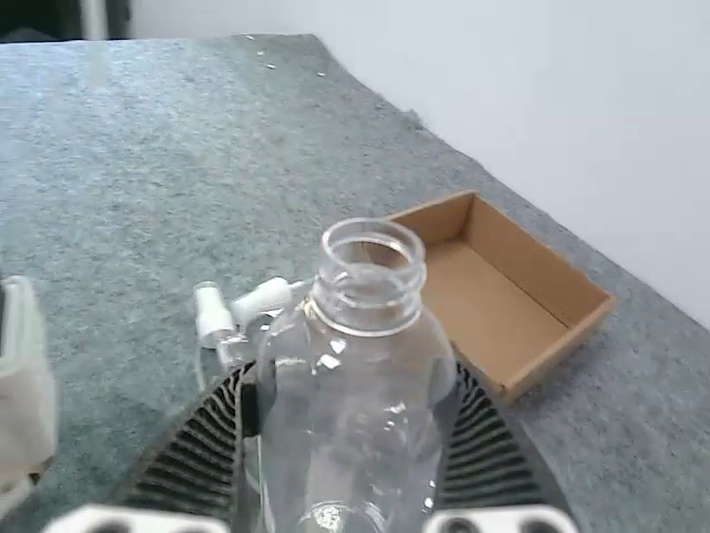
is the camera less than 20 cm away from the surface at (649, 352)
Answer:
no
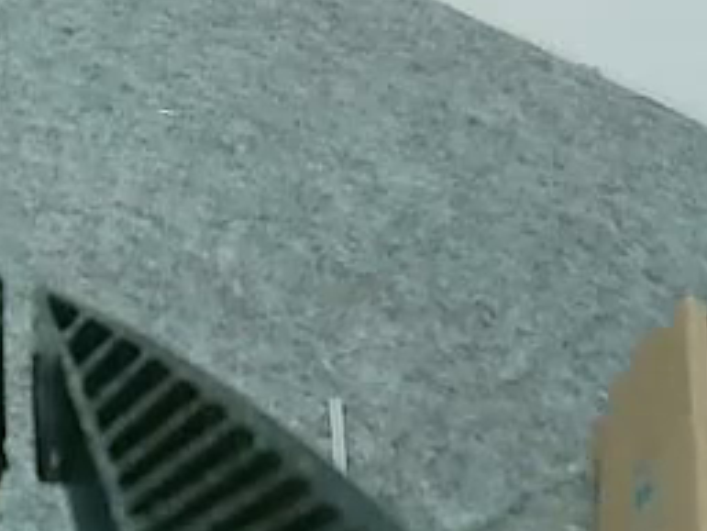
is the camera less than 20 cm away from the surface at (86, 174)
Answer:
no
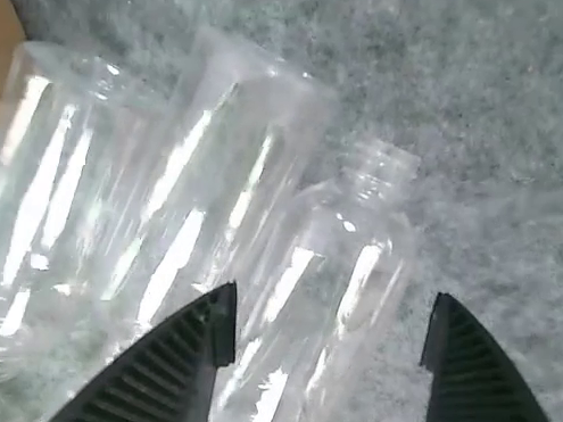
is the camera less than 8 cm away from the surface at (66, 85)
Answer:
no
